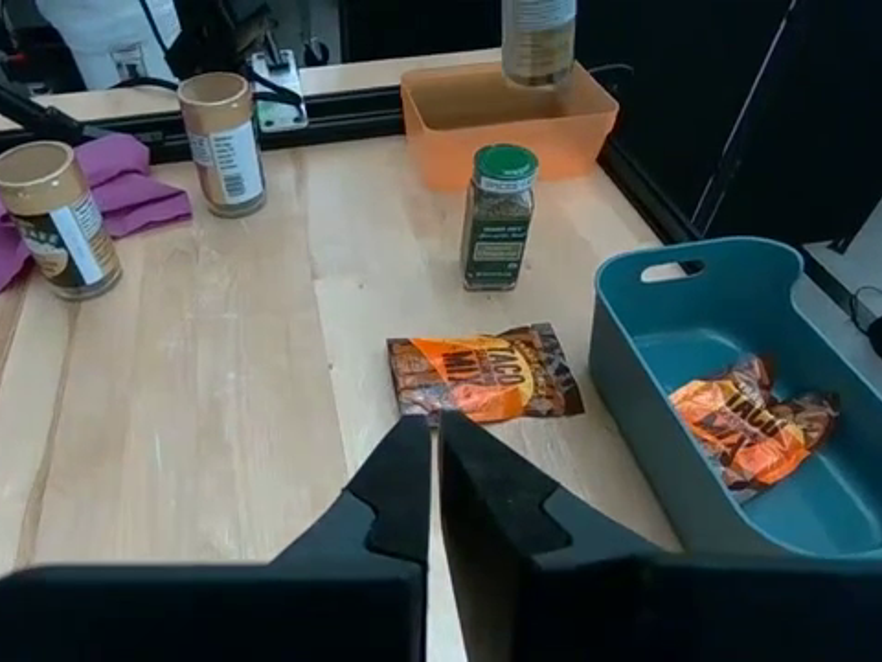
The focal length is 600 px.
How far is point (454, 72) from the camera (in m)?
0.614
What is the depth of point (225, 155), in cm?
50.3
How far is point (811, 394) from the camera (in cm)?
37.1
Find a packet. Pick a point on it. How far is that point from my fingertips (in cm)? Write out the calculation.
Where the fingertips would meet: pixel (430, 434), depth ≈ 10.9 cm
Packet: pixel (746, 422), depth ≈ 36.5 cm
Ahead = object depth − fingertip depth = 36.5 − 10.9 = 25.6 cm
Right of the fingertips ≈ 22.1 cm
Down from the fingertips ≈ 3.6 cm
Distance = √(ahead² + right² + down²) = √(25.6² + 22.1² + 3.6²) = 34.0 cm
